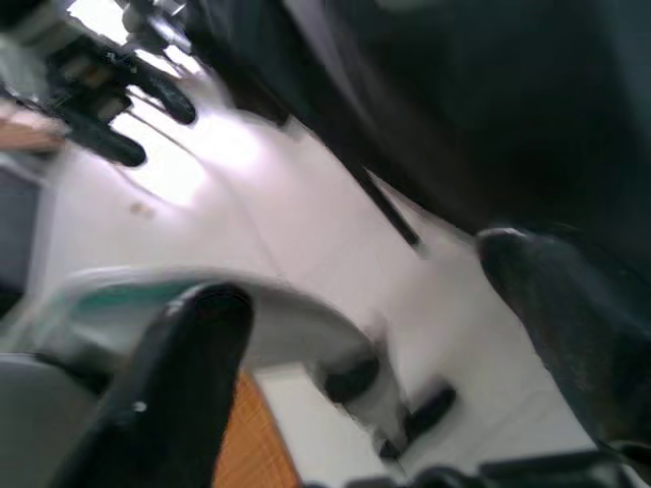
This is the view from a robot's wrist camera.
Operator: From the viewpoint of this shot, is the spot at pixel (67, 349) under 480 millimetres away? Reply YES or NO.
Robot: YES
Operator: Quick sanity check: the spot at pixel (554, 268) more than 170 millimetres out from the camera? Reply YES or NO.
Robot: NO
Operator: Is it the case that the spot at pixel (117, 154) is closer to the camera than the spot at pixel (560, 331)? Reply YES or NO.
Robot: NO
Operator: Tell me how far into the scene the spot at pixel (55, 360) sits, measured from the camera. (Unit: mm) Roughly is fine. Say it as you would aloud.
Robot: Two hundred sixty-two millimetres
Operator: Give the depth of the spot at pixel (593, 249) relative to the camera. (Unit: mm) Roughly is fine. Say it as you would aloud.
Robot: Seventy-one millimetres
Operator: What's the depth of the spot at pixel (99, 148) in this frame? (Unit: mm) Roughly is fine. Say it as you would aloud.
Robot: Two hundred eighty-six millimetres
